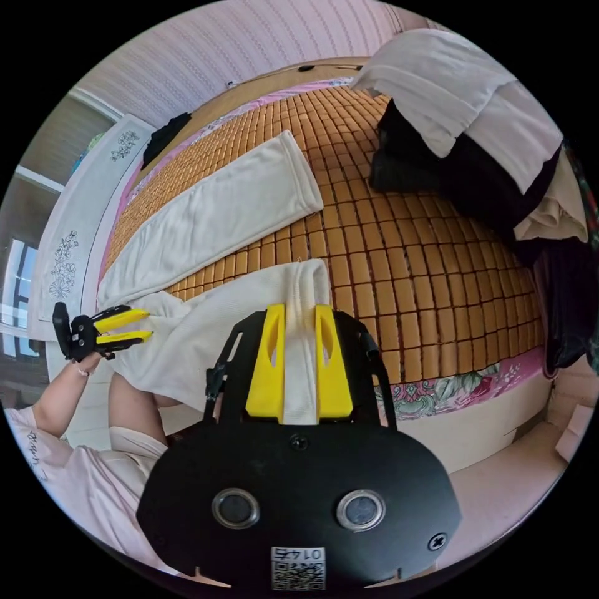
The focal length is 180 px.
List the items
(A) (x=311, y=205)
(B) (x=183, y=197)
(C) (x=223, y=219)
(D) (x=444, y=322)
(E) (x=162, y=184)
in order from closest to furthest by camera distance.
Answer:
(D) (x=444, y=322) → (A) (x=311, y=205) → (C) (x=223, y=219) → (B) (x=183, y=197) → (E) (x=162, y=184)

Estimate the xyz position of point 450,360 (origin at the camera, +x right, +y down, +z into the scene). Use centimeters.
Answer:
(17.5, 6.3, 15.0)

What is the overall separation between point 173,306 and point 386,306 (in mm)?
347

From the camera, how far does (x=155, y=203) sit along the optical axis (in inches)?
16.92

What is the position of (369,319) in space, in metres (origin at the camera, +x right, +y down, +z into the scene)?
(0.079, 0.015, 0.187)

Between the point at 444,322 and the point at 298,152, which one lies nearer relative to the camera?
the point at 444,322

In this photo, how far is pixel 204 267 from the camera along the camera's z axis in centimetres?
28.1

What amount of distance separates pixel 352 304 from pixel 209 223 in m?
0.29

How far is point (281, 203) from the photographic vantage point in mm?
233

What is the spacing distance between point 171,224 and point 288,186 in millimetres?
303

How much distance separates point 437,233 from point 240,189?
0.33 meters

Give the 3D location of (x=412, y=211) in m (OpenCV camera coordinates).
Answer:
(0.151, -0.125, 0.183)

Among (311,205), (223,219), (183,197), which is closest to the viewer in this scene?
(311,205)

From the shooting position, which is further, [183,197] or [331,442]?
[183,197]

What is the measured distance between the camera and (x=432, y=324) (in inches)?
6.42

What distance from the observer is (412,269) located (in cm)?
17.8

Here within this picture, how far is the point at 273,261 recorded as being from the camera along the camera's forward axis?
234mm

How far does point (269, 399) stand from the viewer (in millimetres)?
63

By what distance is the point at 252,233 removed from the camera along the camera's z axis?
0.24 metres

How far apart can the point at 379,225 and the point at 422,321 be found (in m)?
0.13

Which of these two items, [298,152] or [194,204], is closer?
[298,152]

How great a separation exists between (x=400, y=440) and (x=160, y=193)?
79.5 cm

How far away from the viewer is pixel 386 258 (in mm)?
189
